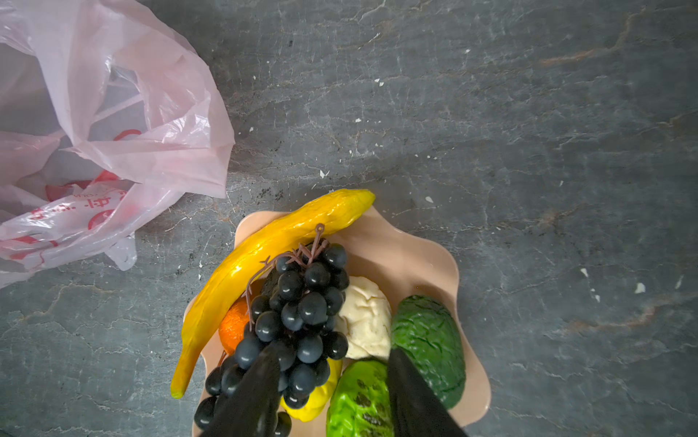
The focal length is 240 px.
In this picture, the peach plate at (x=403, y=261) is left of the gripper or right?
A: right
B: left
A
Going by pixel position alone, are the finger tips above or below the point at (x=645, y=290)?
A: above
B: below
B
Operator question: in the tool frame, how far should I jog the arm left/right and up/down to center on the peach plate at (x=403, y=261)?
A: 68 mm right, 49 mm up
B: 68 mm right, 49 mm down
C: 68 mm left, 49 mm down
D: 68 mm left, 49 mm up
B
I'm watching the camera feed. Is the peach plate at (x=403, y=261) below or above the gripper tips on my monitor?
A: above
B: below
A
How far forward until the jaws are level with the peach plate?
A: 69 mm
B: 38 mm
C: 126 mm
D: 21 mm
C
